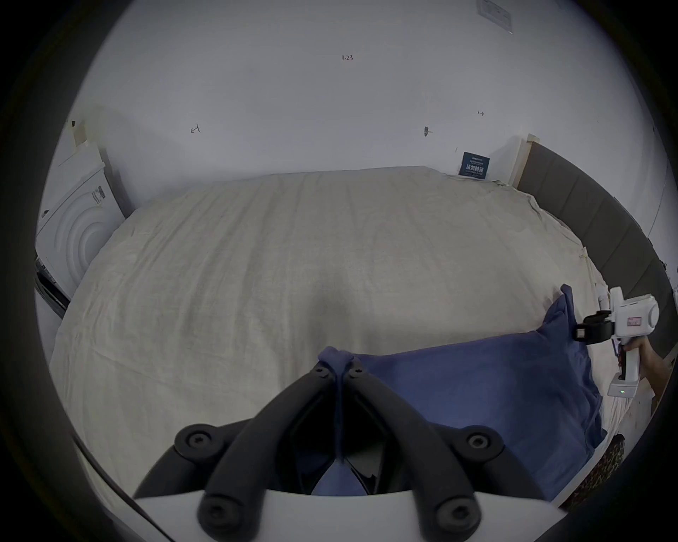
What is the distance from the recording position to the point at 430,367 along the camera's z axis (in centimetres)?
19.4

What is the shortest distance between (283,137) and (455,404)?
0.911 metres

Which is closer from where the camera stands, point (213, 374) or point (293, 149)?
point (213, 374)

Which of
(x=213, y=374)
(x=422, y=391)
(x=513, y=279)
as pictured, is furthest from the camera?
(x=513, y=279)

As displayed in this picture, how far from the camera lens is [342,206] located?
0.501 meters

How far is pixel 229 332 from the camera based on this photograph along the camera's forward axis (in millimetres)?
262

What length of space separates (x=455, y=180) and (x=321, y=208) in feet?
1.969

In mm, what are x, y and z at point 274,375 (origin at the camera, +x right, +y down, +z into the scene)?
(-83, 133, 225)

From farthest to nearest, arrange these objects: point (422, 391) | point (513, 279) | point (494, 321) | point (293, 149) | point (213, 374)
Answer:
1. point (293, 149)
2. point (513, 279)
3. point (494, 321)
4. point (213, 374)
5. point (422, 391)

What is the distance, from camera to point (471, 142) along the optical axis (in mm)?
672

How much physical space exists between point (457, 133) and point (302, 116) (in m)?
0.667

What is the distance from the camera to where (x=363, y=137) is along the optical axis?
68.5 centimetres

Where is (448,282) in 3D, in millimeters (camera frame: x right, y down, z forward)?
(197, 19, 328)

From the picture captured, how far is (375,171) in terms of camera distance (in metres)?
0.701

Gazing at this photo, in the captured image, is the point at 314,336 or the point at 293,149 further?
the point at 293,149

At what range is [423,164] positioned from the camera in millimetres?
775

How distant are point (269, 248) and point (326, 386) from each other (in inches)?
13.71

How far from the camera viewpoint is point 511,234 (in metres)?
0.439

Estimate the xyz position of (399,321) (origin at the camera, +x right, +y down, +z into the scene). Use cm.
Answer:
(8.7, 7.4, 27.9)

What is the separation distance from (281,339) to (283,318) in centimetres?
3.3

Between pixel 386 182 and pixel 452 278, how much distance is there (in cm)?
42.5

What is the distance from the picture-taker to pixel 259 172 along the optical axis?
0.755 metres

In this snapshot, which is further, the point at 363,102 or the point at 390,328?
the point at 363,102
